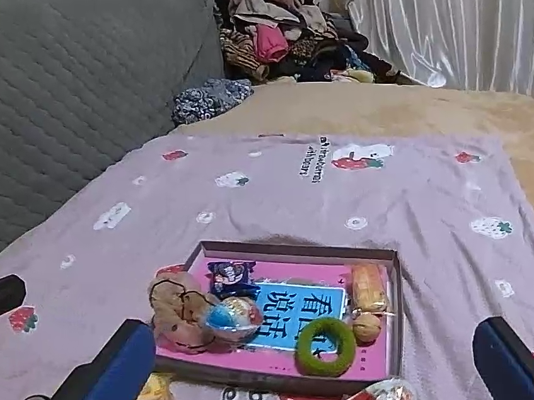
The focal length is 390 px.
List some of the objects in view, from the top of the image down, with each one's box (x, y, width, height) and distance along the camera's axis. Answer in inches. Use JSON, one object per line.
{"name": "shallow rectangular box", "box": [156, 241, 248, 155], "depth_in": 16.3}
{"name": "yellow wrapped snack", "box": [352, 264, 36, 50], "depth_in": 18.8}
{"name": "blue card", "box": [245, 282, 102, 70], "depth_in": 19.7}
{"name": "green ring", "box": [294, 317, 62, 60], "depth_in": 17.4}

